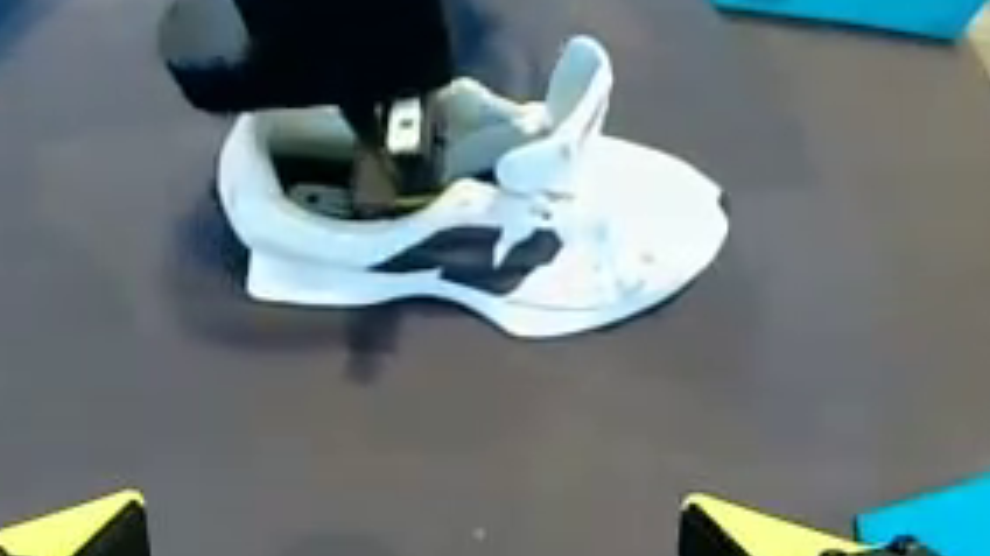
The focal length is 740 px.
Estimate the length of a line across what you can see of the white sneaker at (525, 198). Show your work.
True size ≈ 25.8 cm
Endpoints: (249, 263), (681, 162)
Apparent size = sqrt((681 - 249)^2 + (263 - 162)^2) = 444 px
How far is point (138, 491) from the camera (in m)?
0.367
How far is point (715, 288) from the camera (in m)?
0.447
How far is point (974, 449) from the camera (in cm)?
40.9
